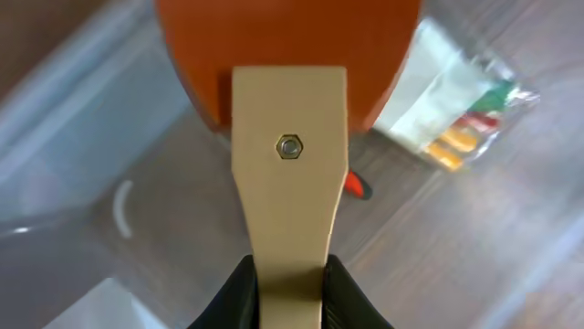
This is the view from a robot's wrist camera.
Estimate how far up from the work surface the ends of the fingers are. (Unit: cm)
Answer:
11.5
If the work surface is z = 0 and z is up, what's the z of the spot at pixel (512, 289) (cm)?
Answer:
0.0
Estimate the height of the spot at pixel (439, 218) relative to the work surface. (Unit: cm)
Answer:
0.0
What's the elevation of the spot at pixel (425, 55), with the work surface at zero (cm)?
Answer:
5.2
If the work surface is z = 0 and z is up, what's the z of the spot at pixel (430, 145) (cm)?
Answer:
2.9
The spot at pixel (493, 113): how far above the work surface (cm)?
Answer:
4.0
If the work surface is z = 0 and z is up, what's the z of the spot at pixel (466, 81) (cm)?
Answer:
4.9
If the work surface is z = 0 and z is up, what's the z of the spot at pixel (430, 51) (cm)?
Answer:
5.2
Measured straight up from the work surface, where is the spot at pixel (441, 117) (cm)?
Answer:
4.2
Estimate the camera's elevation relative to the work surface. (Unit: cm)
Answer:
21.0
